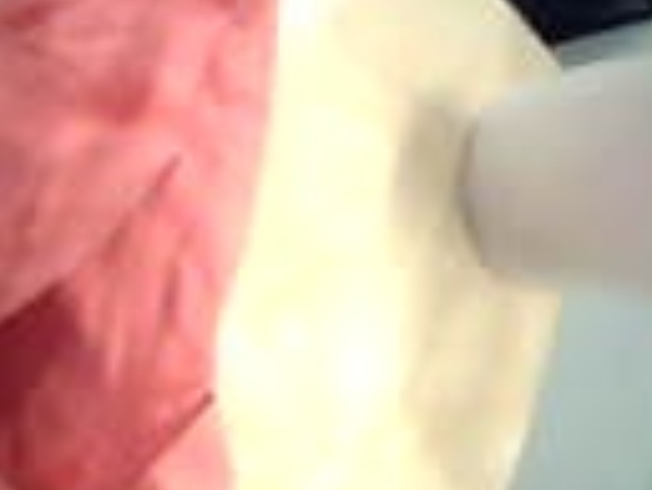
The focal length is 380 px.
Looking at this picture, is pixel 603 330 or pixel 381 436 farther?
pixel 603 330

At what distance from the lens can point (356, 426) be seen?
0.224m

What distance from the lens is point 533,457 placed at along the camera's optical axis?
683 millimetres

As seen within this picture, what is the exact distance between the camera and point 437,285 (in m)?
0.249

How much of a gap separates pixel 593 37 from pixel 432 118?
3.266 feet

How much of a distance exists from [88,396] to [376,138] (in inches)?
7.66

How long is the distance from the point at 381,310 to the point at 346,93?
131 millimetres

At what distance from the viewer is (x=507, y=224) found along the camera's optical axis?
21.9cm

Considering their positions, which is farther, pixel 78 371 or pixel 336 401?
pixel 336 401

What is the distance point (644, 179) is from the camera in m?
0.141

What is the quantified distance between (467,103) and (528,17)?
940 millimetres

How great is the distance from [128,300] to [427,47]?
9.13 inches

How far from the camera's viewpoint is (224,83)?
16.6 cm

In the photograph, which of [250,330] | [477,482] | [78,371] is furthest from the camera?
[477,482]

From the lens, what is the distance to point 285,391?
20.2 cm

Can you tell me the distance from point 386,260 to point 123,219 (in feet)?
0.473

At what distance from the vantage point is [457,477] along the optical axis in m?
0.274

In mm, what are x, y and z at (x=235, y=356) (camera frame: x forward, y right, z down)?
(187, -47, 55)

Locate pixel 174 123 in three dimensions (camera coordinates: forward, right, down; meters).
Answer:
(0.155, -0.066, -0.051)

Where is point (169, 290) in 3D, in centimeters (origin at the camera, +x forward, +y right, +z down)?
(15.6, -6.6, 1.9)

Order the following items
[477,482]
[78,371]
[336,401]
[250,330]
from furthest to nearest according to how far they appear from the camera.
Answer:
[477,482]
[336,401]
[250,330]
[78,371]

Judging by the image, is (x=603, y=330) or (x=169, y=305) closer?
(x=169, y=305)

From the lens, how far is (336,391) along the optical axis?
0.216 m
